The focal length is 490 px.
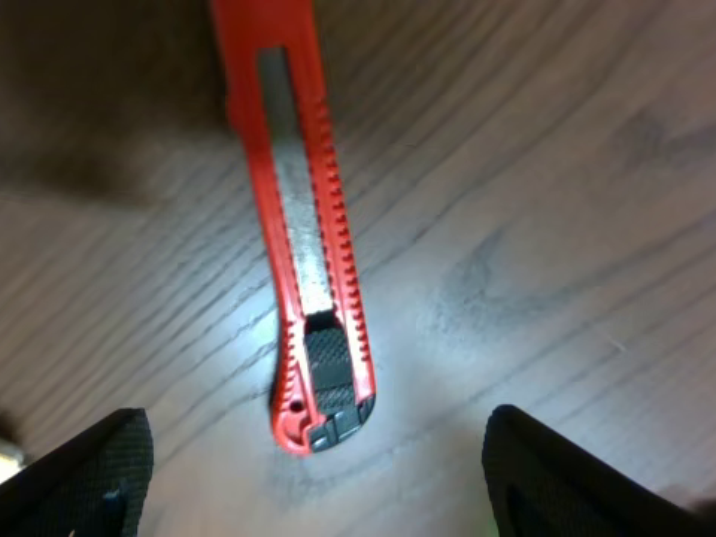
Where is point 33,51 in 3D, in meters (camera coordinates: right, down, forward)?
(-0.081, -0.054, 0.113)

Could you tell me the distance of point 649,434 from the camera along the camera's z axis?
0.22 m

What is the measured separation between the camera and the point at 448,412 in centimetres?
18.7

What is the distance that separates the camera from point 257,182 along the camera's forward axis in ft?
0.42

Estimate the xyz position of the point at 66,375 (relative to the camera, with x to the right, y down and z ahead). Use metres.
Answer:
(-0.093, 0.034, 0.146)

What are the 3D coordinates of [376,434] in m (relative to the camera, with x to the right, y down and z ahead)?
(0.007, 0.063, 0.183)

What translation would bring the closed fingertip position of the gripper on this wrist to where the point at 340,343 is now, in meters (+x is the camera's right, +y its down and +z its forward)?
(0.003, -0.011, 0.057)

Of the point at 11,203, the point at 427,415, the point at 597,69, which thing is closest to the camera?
the point at 11,203

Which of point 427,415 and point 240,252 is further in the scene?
point 427,415

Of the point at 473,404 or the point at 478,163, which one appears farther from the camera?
the point at 473,404

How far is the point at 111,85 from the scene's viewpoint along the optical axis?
0.393 feet

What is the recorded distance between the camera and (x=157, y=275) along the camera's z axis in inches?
5.56

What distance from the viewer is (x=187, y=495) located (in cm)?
17.4

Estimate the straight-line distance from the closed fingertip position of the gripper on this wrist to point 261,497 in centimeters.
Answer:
10.7

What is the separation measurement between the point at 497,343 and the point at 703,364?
95 millimetres

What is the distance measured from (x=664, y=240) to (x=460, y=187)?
8.3 centimetres

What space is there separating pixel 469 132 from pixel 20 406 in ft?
0.54

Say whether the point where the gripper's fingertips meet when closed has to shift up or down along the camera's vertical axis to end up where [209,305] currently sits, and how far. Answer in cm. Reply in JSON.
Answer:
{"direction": "up", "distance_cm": 2.3}

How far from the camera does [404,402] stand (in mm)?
181

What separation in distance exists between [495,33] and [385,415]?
131 mm

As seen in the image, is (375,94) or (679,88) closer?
(375,94)

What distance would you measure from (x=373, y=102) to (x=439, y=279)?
0.06 m

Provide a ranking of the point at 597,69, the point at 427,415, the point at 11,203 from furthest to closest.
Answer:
the point at 427,415, the point at 597,69, the point at 11,203

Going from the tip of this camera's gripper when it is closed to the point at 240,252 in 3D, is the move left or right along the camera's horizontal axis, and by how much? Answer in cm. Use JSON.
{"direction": "left", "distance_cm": 2.7}

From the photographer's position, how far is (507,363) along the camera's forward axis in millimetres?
185

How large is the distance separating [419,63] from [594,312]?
11.2cm

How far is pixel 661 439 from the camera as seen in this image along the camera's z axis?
220mm
